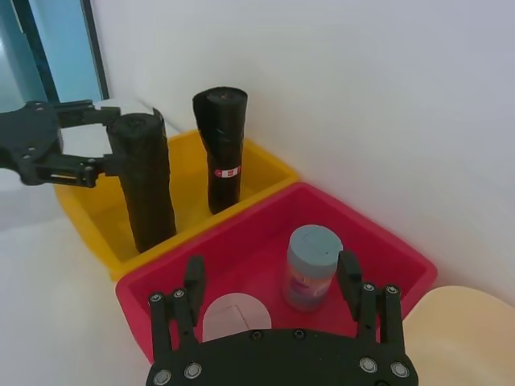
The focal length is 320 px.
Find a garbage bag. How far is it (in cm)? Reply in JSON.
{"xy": [146, 185], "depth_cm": 29.2}
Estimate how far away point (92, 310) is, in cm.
31.2
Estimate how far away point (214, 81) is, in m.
0.469
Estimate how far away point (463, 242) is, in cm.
28.9
